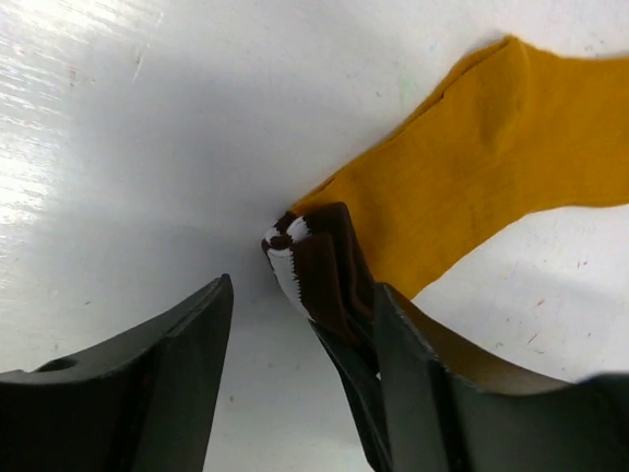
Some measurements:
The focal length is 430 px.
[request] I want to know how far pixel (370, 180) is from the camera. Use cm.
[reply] 18.8
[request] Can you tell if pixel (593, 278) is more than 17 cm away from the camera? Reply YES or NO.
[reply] YES
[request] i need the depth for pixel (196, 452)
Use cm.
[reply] 10.9
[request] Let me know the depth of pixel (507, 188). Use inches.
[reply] 8.6
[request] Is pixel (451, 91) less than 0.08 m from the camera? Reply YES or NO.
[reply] NO
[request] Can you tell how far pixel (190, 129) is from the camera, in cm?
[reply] 15.5
